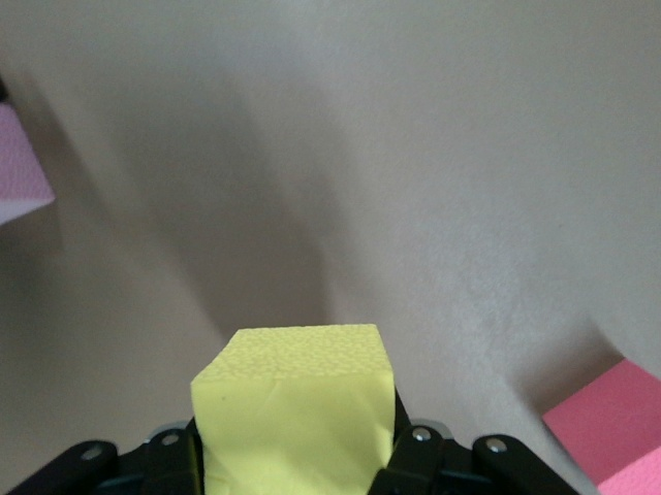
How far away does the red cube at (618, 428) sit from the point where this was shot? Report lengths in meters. 0.200m
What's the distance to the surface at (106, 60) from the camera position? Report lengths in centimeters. 22.9cm
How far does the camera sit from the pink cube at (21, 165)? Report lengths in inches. 8.8in
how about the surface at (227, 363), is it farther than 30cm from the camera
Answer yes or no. no
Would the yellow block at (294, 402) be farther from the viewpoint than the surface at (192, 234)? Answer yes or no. no
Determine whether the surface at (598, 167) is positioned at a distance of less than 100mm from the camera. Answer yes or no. no
